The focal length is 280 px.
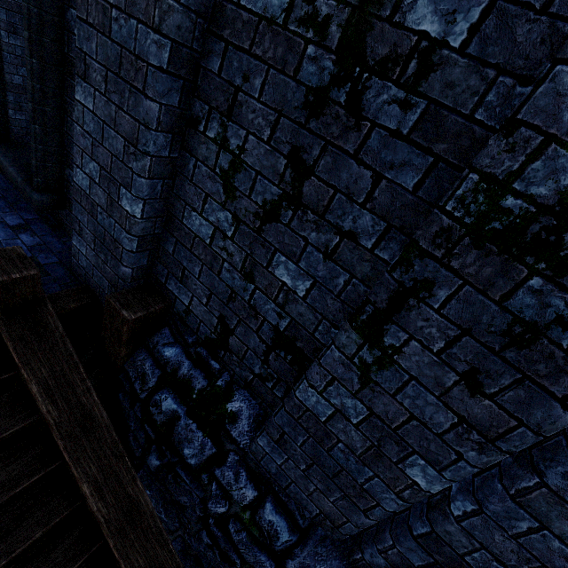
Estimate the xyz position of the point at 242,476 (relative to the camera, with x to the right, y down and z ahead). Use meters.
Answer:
(-0.36, 1.67, 2.47)

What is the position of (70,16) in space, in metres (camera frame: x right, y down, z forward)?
(-1.93, -2.42, 2.57)

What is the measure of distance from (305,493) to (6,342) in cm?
266

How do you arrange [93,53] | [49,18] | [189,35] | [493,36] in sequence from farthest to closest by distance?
[49,18] > [93,53] > [189,35] > [493,36]

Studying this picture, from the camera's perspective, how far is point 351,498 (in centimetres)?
198

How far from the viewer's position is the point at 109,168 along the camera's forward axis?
7.93ft

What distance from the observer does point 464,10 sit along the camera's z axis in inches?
47.9

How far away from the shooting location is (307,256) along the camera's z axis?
196 cm

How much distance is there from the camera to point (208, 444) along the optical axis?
2584 mm

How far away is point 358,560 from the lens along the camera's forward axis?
213 centimetres

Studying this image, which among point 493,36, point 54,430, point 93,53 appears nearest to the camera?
point 493,36

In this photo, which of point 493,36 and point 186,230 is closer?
point 493,36

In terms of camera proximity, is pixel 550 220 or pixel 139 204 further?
pixel 139 204

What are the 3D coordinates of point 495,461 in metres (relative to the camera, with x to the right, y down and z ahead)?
(1.06, 0.89, 1.42)

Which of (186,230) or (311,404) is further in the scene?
(186,230)

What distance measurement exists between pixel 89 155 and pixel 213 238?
1373 millimetres

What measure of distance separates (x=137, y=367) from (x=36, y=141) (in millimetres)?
2664

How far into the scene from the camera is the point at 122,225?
2.55 metres

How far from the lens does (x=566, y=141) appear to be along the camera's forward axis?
3.17 feet

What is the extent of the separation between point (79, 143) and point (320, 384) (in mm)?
2920

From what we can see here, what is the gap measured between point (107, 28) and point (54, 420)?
2.97 meters

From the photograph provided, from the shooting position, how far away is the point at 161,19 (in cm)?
172

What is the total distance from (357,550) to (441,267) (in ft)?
7.44
